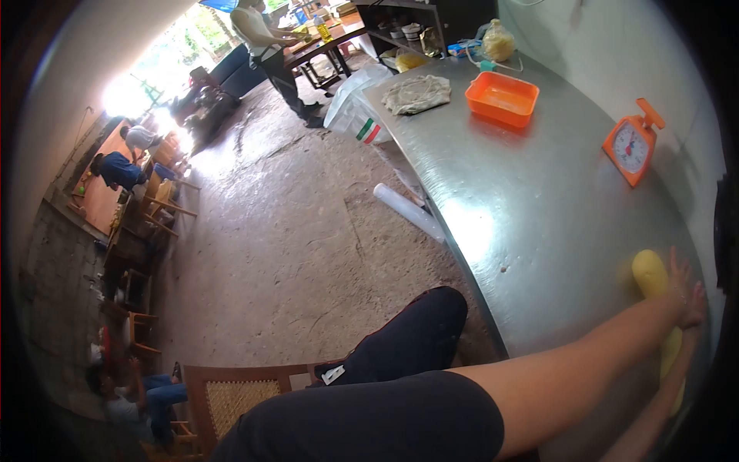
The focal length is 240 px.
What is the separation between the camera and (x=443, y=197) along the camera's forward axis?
40.2cm

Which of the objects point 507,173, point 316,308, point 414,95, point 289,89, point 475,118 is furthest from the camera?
point 289,89

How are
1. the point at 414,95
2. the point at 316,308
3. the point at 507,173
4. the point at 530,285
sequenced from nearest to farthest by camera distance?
the point at 530,285, the point at 507,173, the point at 414,95, the point at 316,308

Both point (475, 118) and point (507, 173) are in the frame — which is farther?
point (475, 118)

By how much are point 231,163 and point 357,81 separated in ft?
7.11

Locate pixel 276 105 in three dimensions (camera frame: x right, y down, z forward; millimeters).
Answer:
(-1245, -1666, 2638)

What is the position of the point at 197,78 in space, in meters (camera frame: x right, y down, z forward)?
(-2.750, -2.441, 2.387)

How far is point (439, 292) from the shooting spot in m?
0.60

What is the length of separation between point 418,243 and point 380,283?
0.29m

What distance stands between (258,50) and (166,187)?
6.705 feet

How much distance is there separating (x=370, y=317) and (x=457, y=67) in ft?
3.66

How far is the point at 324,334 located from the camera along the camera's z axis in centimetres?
113.7

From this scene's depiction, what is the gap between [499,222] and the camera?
34.4cm

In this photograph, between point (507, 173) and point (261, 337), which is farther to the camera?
point (261, 337)

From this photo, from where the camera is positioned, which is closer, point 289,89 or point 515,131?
point 515,131

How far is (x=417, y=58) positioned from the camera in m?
1.03

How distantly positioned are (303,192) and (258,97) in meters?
2.75

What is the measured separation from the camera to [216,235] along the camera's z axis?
1.80 metres

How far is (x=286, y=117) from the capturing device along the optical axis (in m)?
2.35

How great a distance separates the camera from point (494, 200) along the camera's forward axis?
363 mm

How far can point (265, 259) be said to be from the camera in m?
1.49

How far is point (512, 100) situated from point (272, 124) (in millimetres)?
2641

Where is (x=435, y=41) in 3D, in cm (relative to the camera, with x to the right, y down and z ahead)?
(26.4, -77.1, 70.1)
